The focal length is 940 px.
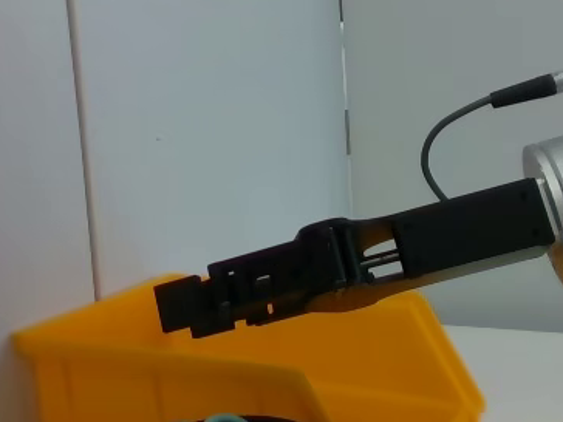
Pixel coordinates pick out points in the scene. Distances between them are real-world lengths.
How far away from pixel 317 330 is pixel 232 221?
181 millimetres

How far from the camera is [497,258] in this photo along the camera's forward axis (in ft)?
1.21

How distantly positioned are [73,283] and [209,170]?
0.536 ft

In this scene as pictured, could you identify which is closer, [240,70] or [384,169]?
[240,70]

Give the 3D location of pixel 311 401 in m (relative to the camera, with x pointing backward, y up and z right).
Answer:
(-0.416, -0.084, 0.013)

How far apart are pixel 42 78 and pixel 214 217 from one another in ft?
0.68

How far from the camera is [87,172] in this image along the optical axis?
56.2cm

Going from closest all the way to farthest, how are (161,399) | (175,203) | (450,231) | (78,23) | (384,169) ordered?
(450,231) → (161,399) → (78,23) → (175,203) → (384,169)

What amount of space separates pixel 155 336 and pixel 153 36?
195mm

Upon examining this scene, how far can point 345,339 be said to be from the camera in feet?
1.80

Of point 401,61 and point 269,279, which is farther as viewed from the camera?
point 401,61

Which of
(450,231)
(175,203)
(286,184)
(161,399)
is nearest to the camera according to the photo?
(450,231)

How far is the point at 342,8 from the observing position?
875 millimetres

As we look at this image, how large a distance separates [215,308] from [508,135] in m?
0.53

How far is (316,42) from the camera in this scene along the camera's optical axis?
831 mm

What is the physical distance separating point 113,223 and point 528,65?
0.42 m

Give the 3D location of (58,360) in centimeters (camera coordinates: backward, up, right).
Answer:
(-50.0, -7.9, -11.8)

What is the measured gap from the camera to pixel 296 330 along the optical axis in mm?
567

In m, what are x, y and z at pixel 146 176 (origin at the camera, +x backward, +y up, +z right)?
(-0.615, 0.022, -0.089)

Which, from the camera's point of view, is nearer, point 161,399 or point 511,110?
point 161,399

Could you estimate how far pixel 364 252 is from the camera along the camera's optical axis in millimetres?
376

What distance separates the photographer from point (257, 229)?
0.76 meters

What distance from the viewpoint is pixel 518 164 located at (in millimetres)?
855
